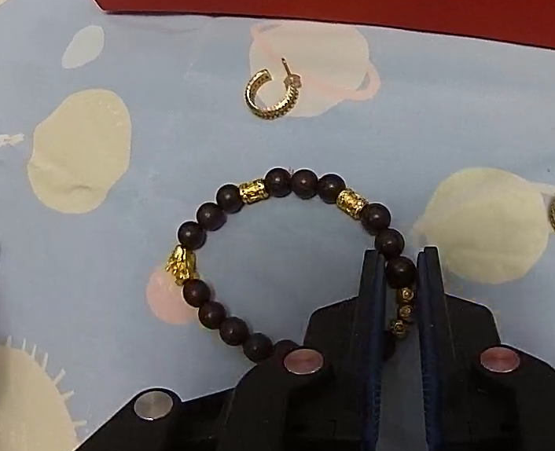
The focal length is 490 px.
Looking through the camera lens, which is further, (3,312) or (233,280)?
(3,312)

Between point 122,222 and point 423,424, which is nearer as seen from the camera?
point 423,424

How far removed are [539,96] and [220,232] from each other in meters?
0.106

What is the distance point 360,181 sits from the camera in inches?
5.42

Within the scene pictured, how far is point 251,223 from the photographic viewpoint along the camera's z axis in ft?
0.470

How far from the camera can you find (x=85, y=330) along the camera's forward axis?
0.148m

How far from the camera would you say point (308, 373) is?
0.078 metres

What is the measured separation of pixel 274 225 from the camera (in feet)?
0.462

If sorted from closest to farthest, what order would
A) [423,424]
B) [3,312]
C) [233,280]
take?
[423,424] → [233,280] → [3,312]

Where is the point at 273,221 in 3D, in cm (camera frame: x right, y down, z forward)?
(-0.1, -0.1, 14.1)

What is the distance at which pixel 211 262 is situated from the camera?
14.3 cm

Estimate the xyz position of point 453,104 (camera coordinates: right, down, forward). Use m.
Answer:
(0.052, -0.036, 0.136)

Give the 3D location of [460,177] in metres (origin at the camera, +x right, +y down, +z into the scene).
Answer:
(0.051, -0.013, 0.129)

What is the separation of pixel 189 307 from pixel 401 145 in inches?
3.08

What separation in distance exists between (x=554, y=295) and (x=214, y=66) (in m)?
0.133

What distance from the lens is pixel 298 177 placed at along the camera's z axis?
14.0 cm

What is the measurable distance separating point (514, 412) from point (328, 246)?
0.256 feet

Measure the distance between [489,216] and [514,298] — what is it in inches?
0.95

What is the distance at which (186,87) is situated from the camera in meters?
0.168

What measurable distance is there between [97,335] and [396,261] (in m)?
0.096

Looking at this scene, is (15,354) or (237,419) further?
(15,354)

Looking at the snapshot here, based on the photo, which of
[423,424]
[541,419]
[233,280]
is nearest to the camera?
[541,419]

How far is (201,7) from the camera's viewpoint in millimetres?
172
